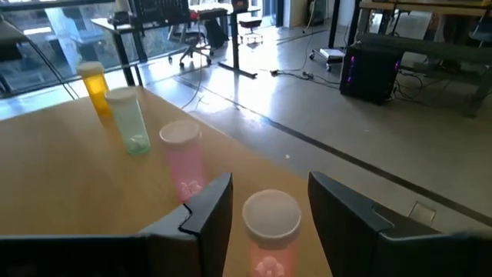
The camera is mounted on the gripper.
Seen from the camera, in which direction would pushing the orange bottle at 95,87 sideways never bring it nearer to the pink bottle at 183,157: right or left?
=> Left
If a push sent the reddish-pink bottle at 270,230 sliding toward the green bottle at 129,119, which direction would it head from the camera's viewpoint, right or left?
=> Left
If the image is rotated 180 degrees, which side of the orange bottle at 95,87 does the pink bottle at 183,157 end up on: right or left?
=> Left
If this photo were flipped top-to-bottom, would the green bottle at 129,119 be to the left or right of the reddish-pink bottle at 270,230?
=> Left
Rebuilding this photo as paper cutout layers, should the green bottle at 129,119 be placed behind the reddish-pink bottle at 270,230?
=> Yes
